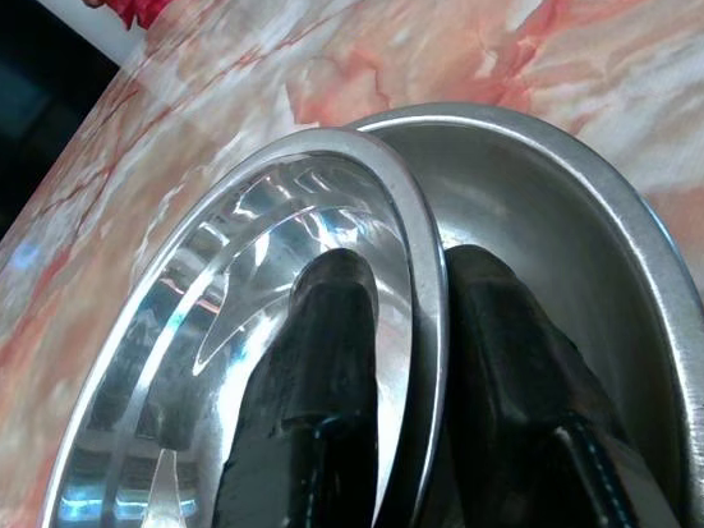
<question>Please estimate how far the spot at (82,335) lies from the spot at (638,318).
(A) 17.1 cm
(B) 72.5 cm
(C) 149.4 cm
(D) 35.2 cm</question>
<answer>D</answer>
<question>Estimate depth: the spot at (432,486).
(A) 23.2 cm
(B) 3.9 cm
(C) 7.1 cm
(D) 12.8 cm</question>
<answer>C</answer>
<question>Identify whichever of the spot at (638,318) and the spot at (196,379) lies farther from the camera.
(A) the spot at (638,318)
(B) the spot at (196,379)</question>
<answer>B</answer>
